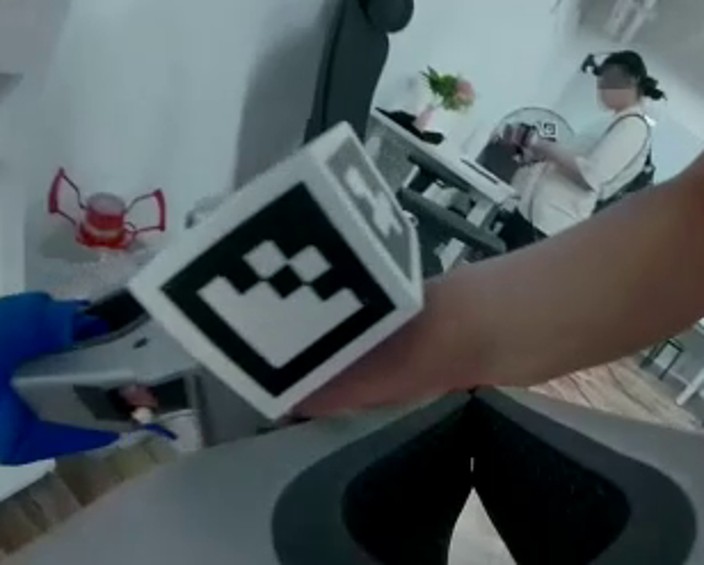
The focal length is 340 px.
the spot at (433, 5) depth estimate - 38.8 inches.
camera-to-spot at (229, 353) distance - 4.3 inches.
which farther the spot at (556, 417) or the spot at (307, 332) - The spot at (307, 332).
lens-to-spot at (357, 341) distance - 4.5 inches.
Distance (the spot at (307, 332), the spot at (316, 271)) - 0.8 inches.
